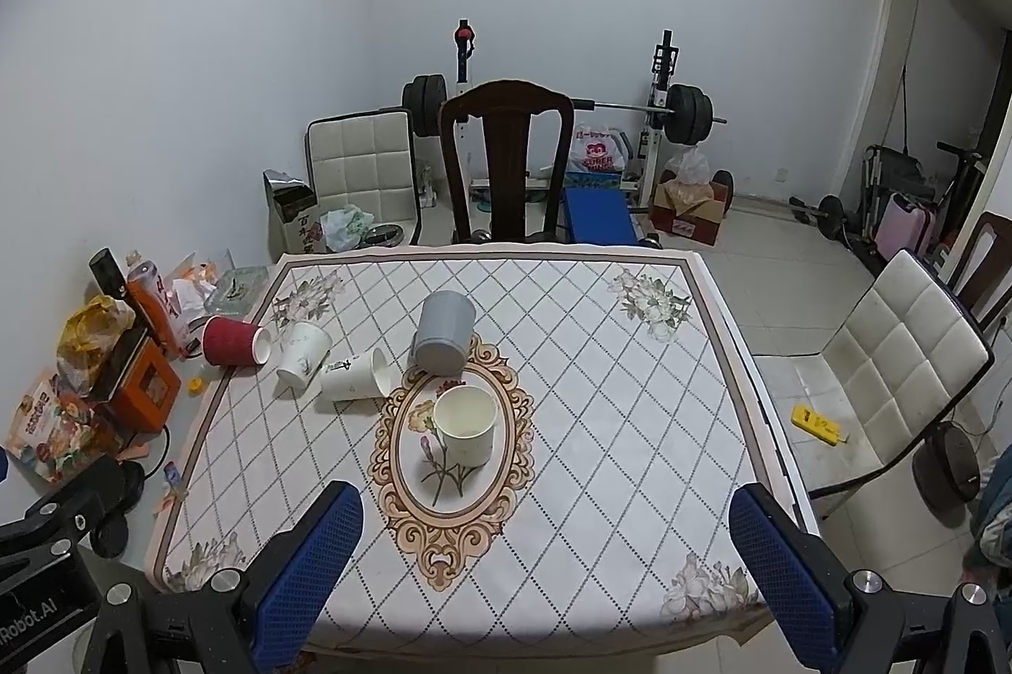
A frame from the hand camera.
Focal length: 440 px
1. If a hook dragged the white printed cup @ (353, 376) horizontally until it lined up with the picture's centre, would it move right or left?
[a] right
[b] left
[a] right
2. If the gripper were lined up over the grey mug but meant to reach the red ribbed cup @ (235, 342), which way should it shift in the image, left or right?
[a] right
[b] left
[b] left
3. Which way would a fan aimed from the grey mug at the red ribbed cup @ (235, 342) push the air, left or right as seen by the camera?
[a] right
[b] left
[b] left
